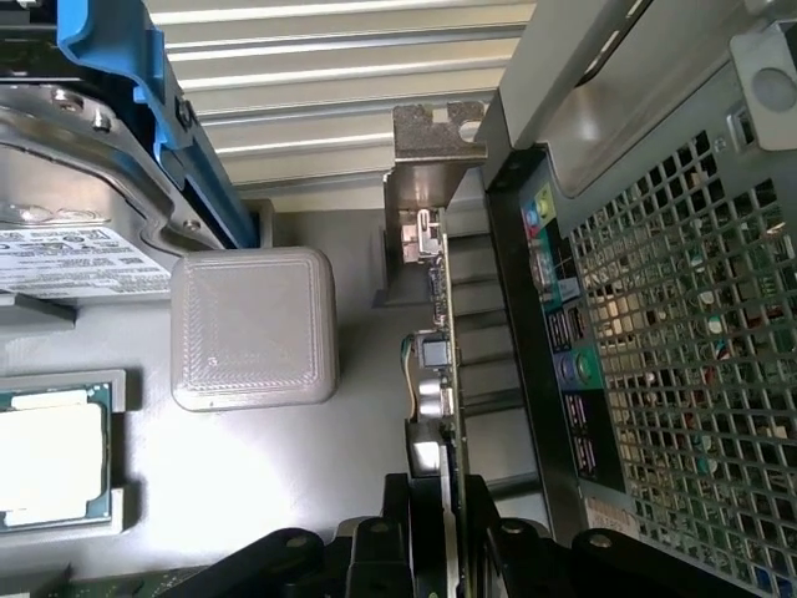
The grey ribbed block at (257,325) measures 1 in across.
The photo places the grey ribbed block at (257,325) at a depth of 3 in.
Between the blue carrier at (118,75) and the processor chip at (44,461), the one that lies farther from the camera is the processor chip.
